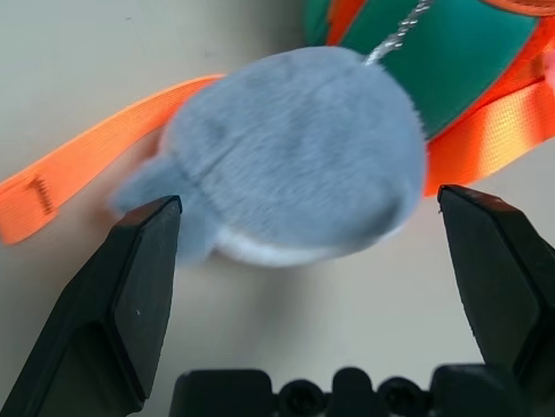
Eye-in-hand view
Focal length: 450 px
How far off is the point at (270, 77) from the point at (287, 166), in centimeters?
2.9
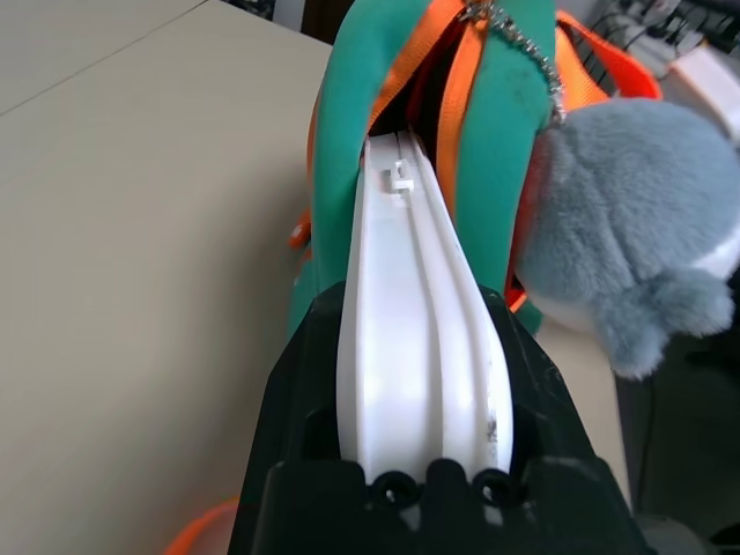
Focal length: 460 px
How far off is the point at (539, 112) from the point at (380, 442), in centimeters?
13.6
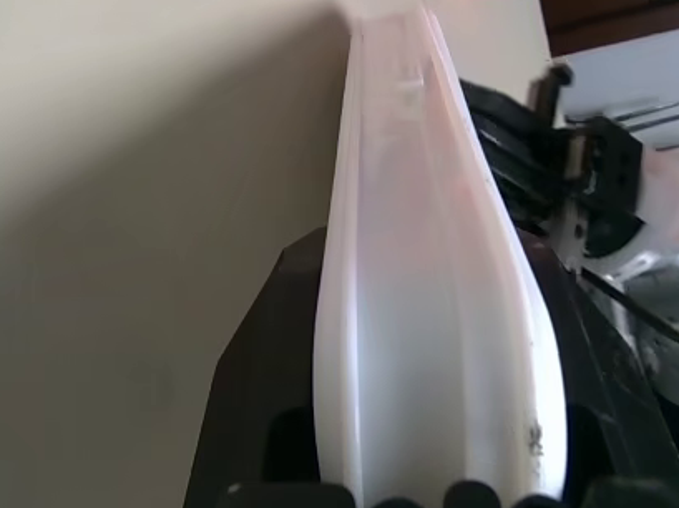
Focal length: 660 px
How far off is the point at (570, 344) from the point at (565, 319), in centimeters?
0.5
